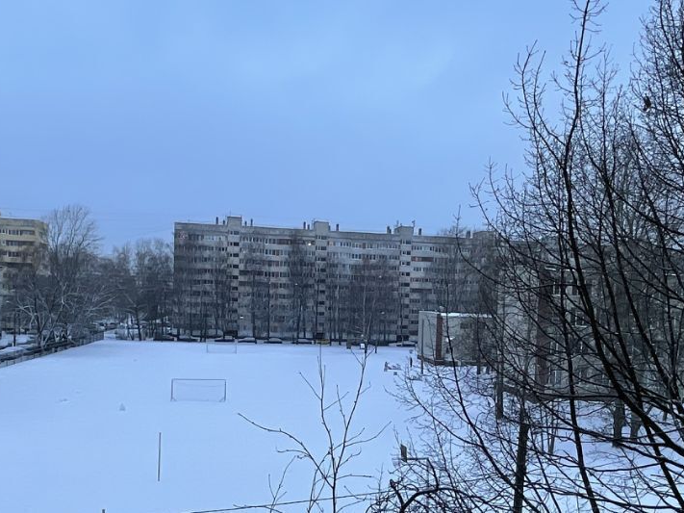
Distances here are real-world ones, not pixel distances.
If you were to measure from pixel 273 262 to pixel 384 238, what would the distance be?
887 centimetres

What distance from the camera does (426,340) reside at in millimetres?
24734

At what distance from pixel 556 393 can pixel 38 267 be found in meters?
39.5

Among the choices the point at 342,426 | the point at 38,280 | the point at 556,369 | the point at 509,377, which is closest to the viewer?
the point at 509,377

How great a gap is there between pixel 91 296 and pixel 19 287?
3679mm

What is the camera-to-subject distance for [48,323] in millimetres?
33720

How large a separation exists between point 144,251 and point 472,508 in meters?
46.2

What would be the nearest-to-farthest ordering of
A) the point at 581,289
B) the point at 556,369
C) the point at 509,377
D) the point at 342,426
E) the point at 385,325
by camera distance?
the point at 581,289 < the point at 509,377 < the point at 556,369 < the point at 342,426 < the point at 385,325

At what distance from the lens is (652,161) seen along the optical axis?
2195 mm

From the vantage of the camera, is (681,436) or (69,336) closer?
(681,436)

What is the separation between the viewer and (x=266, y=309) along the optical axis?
1713 inches

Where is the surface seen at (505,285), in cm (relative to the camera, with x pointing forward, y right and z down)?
(238, 65, 11)

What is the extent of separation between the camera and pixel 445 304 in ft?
8.66

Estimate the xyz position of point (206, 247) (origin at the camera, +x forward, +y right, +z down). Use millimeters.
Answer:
(44761, -9649, -618)

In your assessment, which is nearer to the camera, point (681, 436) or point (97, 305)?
point (681, 436)

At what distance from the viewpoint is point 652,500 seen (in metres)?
7.57

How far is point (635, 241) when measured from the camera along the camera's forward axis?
2022 millimetres

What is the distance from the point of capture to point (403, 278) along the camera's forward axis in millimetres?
46339

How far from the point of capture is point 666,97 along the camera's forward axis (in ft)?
6.82

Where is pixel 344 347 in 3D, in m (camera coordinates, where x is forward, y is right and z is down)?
(38.11, 0.24, 5.69)

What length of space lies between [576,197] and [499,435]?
102 cm

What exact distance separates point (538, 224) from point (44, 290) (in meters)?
36.1

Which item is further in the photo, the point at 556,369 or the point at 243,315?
the point at 243,315
